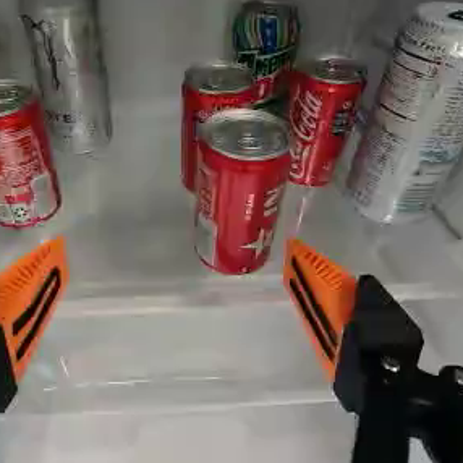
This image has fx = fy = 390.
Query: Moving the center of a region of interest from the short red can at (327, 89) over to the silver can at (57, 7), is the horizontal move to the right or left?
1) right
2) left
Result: 2) left
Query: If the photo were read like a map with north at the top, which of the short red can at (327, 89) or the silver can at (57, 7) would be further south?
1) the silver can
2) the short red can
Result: 2) the short red can
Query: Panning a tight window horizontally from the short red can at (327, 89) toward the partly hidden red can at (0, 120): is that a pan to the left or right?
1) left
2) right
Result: 1) left
